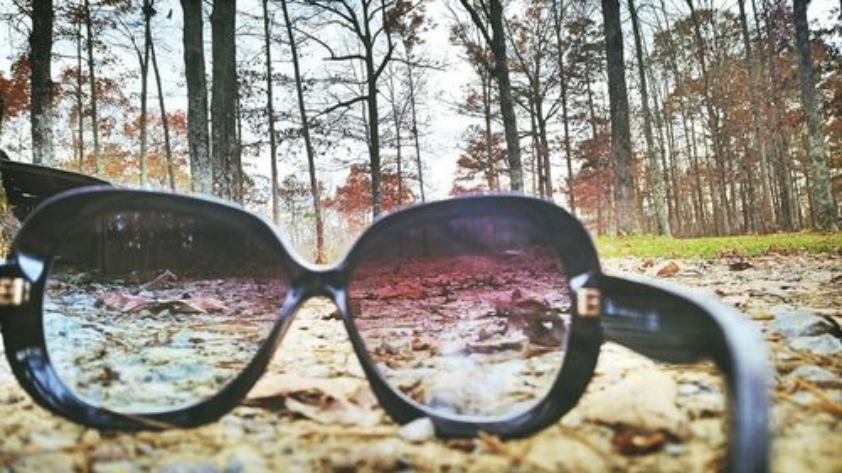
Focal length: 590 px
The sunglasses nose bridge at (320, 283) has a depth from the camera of 4.8 in.
